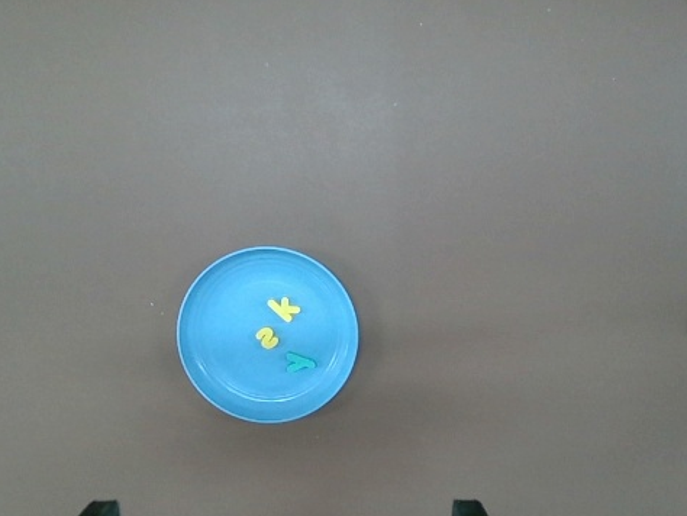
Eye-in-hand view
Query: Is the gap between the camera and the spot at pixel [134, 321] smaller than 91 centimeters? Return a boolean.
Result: True
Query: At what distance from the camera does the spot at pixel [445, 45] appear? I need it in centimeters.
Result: 61.4 centimeters.
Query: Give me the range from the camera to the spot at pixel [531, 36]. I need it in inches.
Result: 24.3 inches.
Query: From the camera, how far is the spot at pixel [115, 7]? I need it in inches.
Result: 23.5 inches.
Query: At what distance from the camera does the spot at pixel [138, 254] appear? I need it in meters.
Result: 0.619 meters.
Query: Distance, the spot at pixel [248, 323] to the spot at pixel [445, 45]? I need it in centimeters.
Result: 36.6 centimeters.
